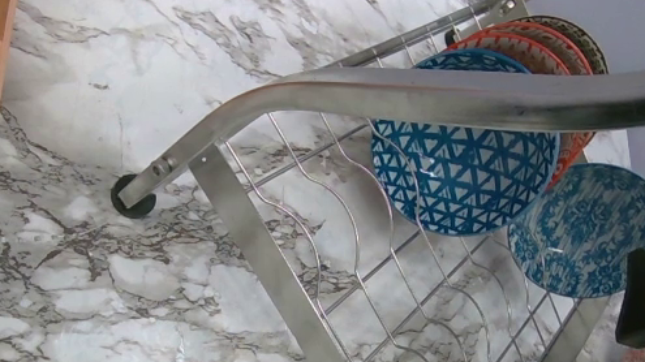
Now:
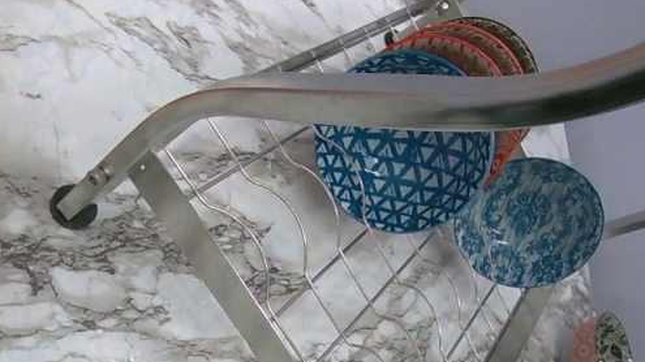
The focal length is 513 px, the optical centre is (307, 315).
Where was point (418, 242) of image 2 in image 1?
[471, 246]
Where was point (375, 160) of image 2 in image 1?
[432, 161]
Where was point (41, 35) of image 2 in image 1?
[110, 28]
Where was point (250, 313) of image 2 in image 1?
[301, 308]
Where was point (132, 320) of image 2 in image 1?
[183, 310]
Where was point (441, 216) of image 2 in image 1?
[497, 221]
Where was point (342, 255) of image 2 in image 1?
[393, 256]
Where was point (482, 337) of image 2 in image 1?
[530, 347]
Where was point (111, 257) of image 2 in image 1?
[166, 247]
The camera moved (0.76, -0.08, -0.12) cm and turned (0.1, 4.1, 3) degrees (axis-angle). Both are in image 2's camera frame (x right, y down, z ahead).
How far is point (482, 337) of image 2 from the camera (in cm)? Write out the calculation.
In image 1: (530, 347)
Lens distortion: small
With the camera's turn undone = (530, 347) rotated by (-0.1, -4.1, -3) degrees = (489, 337)
Disparity in x = 489 - 482 = 7 px, too small to triangulate
Depth ~ 53.1 cm
